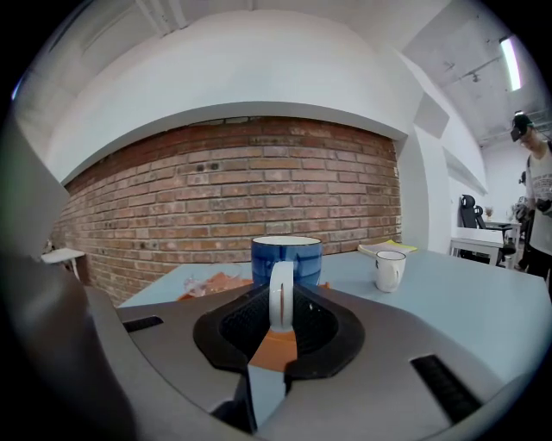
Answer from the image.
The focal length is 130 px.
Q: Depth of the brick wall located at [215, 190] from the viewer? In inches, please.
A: Its depth is about 21.0 inches.
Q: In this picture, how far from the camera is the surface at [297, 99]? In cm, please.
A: That's 42.2 centimeters.
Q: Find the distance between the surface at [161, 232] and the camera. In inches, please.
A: The camera is 20.0 inches from the surface at [161, 232].
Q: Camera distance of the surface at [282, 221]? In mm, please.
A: The depth is 575 millimeters.
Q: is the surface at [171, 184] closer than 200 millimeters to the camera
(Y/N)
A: N
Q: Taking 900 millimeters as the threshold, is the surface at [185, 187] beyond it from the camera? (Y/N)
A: N
